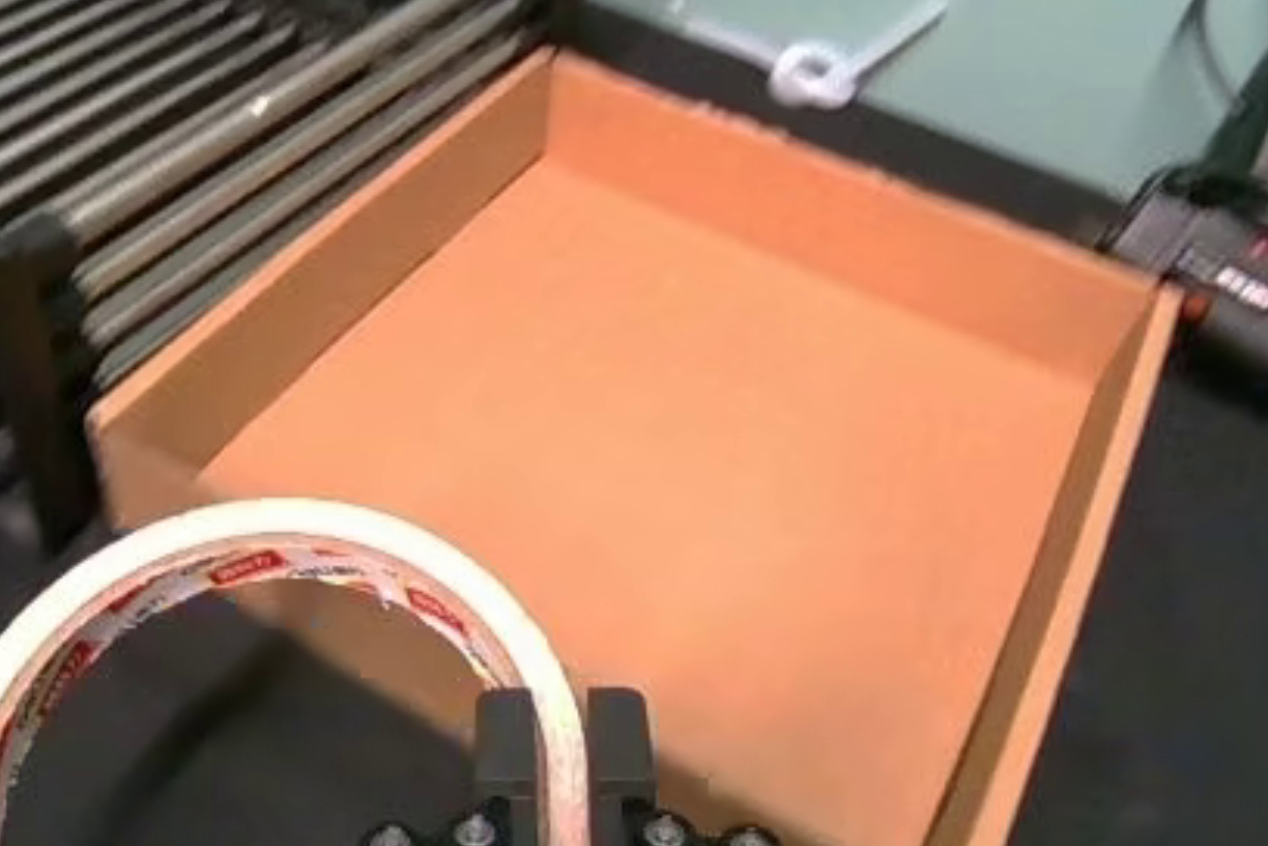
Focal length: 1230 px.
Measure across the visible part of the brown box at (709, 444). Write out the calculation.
Physical span ≈ 20.0 cm
Endpoints: (325, 221), (1067, 652)
Span in pixels = √((1067 − 325)² + (652 − 221)²) = 858 px
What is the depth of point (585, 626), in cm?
28.0
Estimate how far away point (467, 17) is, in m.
0.359
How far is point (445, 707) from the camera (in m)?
0.252
